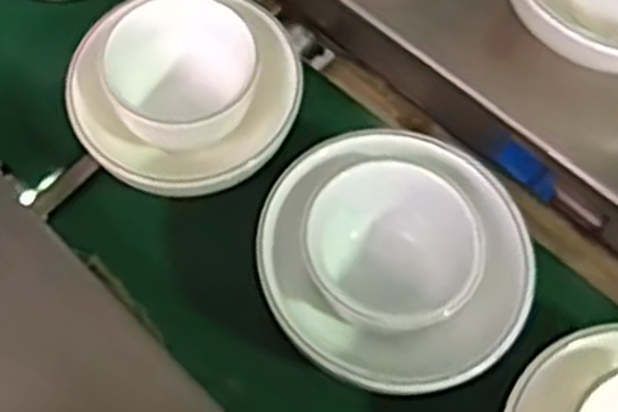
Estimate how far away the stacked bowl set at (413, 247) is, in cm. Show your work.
Edge pixels: (256, 266), (536, 266)
Actual span ≈ 12.7 cm
Apparent span = 536 - 256 = 280 px
Focal length ≈ 940 px
Distance from the camera = focal length × actual span / apparent span = 940 × 12.7 / 280 = 42.6 cm
